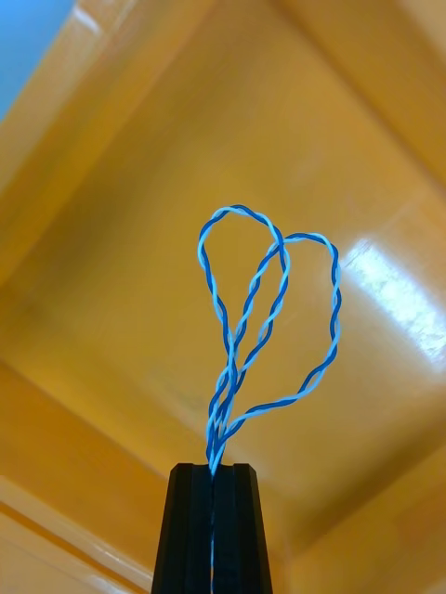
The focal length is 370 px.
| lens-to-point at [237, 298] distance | 9.0 inches |
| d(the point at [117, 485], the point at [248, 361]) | 4.7 inches |
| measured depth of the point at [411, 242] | 8.5 inches |
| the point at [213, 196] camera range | 8.3 inches |
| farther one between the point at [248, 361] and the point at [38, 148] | The point at [248, 361] |
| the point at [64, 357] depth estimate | 9.5 inches |
